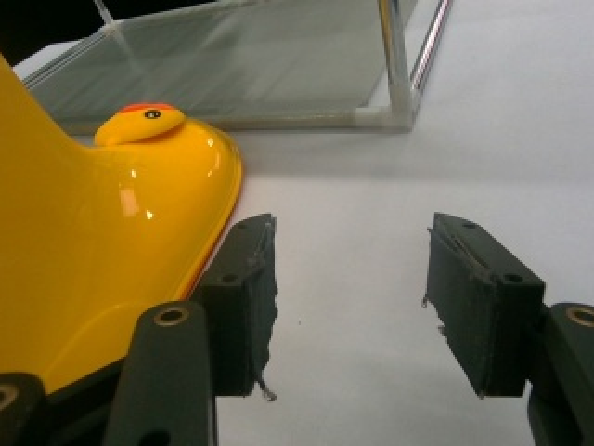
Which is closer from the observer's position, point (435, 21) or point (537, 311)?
point (537, 311)

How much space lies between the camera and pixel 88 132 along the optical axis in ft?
1.14

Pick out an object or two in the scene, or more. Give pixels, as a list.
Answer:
- boot (36, 242)

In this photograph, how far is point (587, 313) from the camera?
6.4cm

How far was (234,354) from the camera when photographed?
0.242 ft

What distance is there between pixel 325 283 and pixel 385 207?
0.159ft

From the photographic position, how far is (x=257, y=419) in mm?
141

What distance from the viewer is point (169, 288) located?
192 mm

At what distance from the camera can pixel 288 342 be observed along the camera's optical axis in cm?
15.8

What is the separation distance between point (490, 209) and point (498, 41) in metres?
0.16

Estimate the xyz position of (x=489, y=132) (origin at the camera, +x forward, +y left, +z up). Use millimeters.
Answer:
(205, -100, 47)

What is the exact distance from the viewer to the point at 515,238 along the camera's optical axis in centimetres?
15.8

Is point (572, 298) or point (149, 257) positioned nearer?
point (572, 298)

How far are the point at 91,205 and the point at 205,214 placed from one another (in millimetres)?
52

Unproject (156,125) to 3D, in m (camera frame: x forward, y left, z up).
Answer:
(0.213, 0.072, 0.051)

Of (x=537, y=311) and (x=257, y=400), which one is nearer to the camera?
(x=537, y=311)

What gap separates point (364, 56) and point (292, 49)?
0.251ft

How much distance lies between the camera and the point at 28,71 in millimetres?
543
